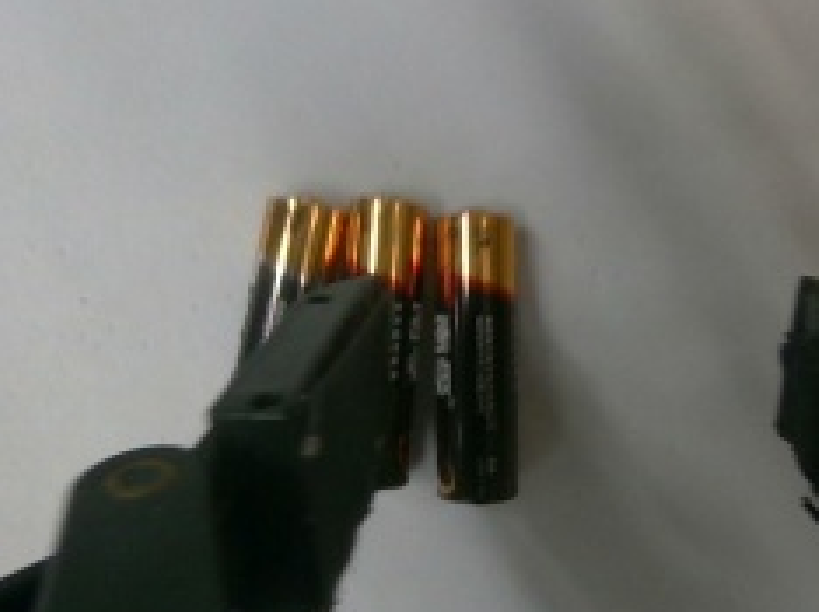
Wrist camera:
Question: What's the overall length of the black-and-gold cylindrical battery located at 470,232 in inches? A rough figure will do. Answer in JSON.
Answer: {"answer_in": 2}

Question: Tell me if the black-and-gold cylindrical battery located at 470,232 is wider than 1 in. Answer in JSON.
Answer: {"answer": false}

